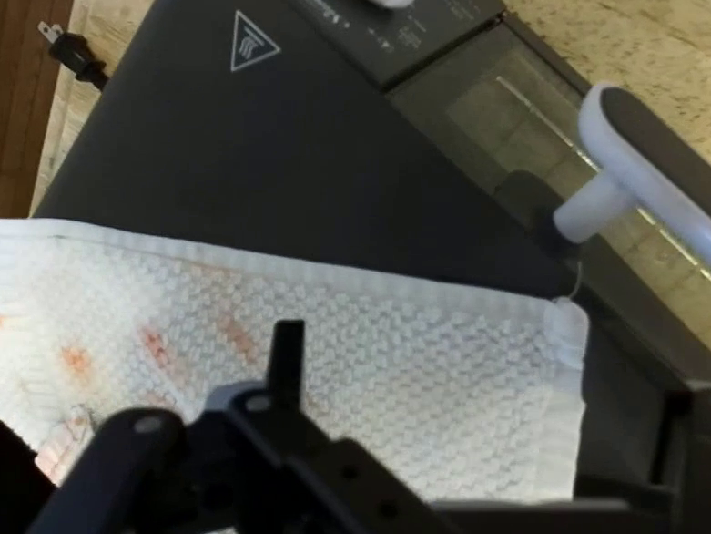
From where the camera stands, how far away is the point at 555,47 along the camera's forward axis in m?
0.357

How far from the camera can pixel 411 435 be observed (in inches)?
7.85

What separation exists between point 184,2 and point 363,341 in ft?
0.373

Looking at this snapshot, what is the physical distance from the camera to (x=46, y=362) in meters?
0.252

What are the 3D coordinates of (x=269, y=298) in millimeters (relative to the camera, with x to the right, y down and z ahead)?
(-27, 10, 209)

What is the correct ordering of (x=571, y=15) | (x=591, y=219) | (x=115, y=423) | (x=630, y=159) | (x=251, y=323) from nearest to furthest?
(x=115, y=423) → (x=630, y=159) → (x=591, y=219) → (x=251, y=323) → (x=571, y=15)

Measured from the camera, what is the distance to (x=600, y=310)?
0.184 meters

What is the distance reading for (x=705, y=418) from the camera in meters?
0.118

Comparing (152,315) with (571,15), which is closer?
(152,315)

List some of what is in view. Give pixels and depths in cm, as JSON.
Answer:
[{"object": "waffle-weave towel", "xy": [447, 376], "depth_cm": 19.3}]

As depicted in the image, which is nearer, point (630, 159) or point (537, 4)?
point (630, 159)

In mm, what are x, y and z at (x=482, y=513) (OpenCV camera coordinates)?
(18, 35, 95)

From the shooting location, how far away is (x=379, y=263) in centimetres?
19.8

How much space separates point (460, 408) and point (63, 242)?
14.7cm

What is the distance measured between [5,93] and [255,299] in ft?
6.304

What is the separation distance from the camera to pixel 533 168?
0.722 ft

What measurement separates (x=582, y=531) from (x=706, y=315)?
0.213 m

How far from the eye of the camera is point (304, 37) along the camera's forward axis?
0.185 m
